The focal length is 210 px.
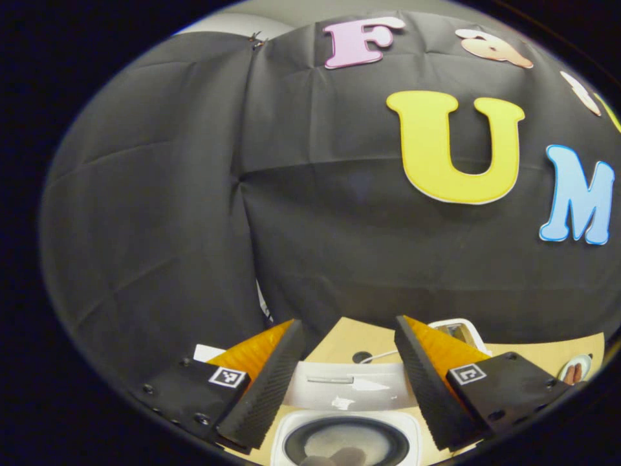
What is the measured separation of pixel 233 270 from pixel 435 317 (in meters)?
0.733

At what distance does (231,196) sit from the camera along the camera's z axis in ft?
2.317

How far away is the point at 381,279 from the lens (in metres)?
0.589

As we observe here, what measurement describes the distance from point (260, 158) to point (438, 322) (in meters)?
0.788

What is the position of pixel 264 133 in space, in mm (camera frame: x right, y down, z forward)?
(-173, -385, 633)

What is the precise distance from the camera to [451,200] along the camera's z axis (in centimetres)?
41.5

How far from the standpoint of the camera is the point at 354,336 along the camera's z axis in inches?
23.54

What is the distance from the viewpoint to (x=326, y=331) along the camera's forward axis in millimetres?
800

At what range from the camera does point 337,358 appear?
51.4cm

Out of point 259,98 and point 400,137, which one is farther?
point 259,98

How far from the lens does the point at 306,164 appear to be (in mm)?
590

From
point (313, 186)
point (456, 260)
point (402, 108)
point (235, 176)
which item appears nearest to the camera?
point (402, 108)

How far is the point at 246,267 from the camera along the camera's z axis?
0.776 m

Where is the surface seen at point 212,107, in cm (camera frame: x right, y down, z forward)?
(-38.7, -50.6, 56.2)

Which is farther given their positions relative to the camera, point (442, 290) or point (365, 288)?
point (365, 288)

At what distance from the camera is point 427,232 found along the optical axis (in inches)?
18.77

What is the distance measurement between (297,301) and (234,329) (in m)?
0.302

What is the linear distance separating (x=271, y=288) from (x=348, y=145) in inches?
27.98

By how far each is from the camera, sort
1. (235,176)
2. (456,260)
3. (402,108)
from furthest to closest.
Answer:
(235,176), (456,260), (402,108)

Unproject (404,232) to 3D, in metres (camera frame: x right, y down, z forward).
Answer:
(0.250, -0.001, 0.511)

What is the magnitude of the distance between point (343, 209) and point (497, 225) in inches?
17.15

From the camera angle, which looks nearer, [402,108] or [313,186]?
[402,108]

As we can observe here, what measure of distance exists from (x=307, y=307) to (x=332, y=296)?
159mm
